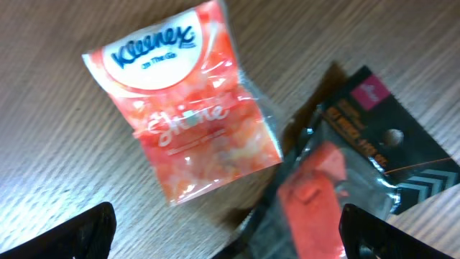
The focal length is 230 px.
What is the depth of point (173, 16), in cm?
8.2
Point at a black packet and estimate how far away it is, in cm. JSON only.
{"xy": [374, 137], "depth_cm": 11.9}
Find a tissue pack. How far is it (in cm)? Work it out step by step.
Location: (185, 101)
Edge pixels: (151, 26), (226, 183)
Span in the image = √((226 - 151)² + (183 - 26)²) = 174 px
Real span ≈ 6.5 cm
Distance from the camera = focal length × real span / span in the image = 230 × 6.5 / 174 = 8.6 cm
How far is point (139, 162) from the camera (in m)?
0.12
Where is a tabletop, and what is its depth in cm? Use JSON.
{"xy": [65, 165], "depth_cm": 12.1}
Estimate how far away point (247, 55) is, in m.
0.12
